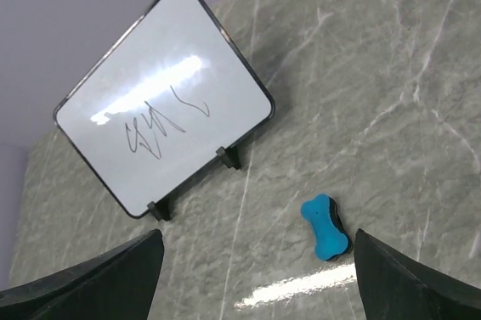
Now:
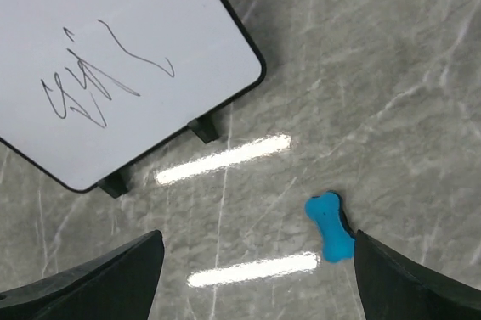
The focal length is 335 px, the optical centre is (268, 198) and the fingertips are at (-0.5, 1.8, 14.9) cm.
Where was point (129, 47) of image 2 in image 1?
[181, 97]
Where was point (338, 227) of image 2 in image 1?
[329, 223]
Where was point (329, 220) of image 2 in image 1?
[321, 218]
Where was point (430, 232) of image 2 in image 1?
[422, 226]
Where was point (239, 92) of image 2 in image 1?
[256, 126]
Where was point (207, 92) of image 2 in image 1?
[232, 127]
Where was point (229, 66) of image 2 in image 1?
[247, 106]
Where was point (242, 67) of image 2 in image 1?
[257, 107]
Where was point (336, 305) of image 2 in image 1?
[332, 315]
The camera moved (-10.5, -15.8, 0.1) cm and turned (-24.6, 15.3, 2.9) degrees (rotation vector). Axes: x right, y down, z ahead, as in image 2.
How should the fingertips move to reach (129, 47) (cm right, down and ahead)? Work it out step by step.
Same point in image 1: (181, 97)
Lens distortion: small
With the camera's turn undone = (181, 97) rotated by (24.6, -15.3, -2.9) degrees = (17, -120)
Parallax in y = -120 - 47 = -167 px
Pixels from centre = -120 - 198 = -318 px
Depth = (focal length × move down - pixels from centre × move ahead) / parallax = (335 × (-15.8) - (-318) × 0.1) / (-167) = (-5293 - (-31.8)) / (-167) = -5261.2 / (-167) = 31.5 cm
Right of the camera ≈ -13.2 cm
Down from the camera ≈ -14.4 cm
From the fingertips = (right, down, depth) - fingertips = (-13.2, -14.4, 31.5) - (-0.5, 1.8, 14.9) = (-12.7, -16.2, 16.6) cm
Between the fingers? no
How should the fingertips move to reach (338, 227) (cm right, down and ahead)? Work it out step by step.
Same point in image 1: (329, 223)
Lens distortion: small
With the camera's turn undone = (329, 223) rotated by (24.6, -15.3, -2.9) degrees = (236, 73)
Parallax in y = 73 - 227 = -154 px
Pixels from centre = 73 - 198 = -125 px
Depth = (focal length × move down - pixels from centre × move ahead) / parallax = (335 × (-15.8) - (-125) × 0.1) / (-154) = (-5293 - (-12.5)) / (-154) = -5280.5 / (-154) = 34.3 cm
Right of the camera = (x - centre x) × depth / focal length = (338 - 268) × 34.3 / 335 = 7.2 cm
Down from the camera = (y - centre y) × depth / focal length = (227 - 198) × 34.3 / 335 = 3.0 cm
From the fingertips = (right, down, depth) - fingertips = (7.2, 3.0, 34.3) - (-0.5, 1.8, 14.9) = (7.7, 1.2, 19.4) cm
Between the fingers? no
